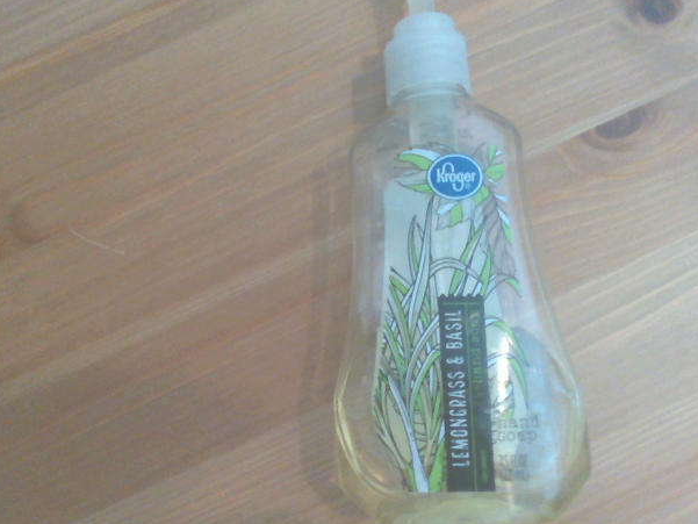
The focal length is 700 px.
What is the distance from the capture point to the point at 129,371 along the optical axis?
24.0 cm

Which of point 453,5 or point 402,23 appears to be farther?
point 453,5

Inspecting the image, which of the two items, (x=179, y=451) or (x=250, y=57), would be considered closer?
(x=179, y=451)

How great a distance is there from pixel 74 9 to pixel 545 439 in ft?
0.719

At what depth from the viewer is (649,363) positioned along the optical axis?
0.235 meters

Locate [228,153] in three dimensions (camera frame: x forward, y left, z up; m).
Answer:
(0.250, 0.043, 0.038)

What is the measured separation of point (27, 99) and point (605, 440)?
23.3 cm

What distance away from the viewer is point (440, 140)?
0.212 meters

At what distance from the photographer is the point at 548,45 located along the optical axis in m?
0.252

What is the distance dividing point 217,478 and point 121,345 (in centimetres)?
5.6

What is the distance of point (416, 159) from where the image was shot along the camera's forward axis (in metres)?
0.211

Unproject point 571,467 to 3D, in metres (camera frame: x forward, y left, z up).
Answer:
(0.198, -0.063, -0.058)

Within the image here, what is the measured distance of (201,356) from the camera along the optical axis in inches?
9.43

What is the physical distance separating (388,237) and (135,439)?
0.110 metres

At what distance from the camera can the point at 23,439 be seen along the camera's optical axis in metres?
0.237

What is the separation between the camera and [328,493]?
232 millimetres

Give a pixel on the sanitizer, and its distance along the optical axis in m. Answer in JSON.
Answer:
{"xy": [458, 336], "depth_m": 0.200}
